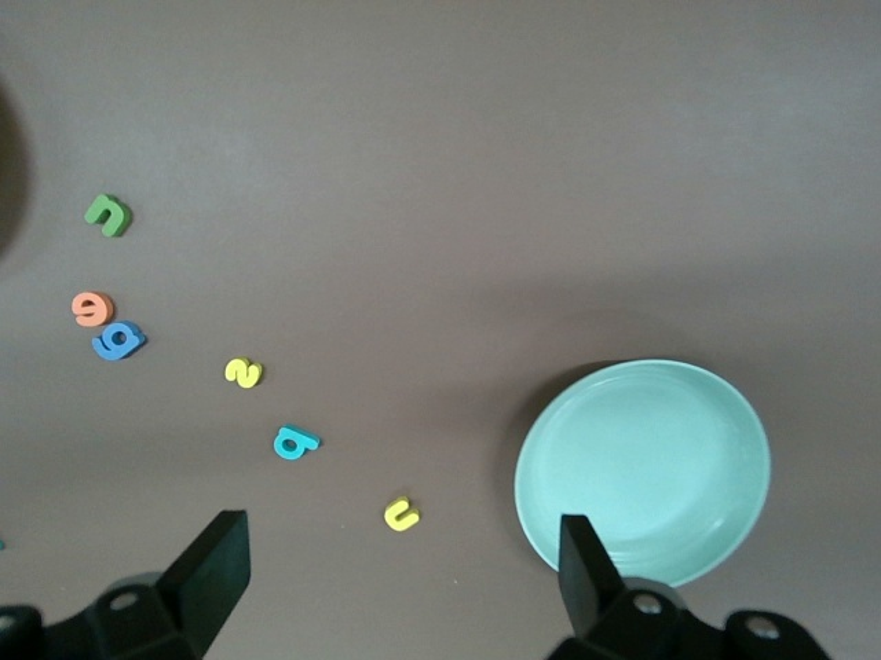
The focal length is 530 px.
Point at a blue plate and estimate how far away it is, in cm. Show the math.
Position in the image: (650, 447)
Edges: (521, 451), (766, 486)
Apparent span = √((766 − 521)² + (486 − 451)²) = 247 px
Physical span ≈ 19.4 cm
Distance = focal length × physical span ÷ apparent span = 530 × 19.4 ÷ 247 = 41.6 cm
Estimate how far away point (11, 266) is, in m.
0.390
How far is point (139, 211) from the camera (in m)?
0.383
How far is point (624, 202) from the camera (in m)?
0.387
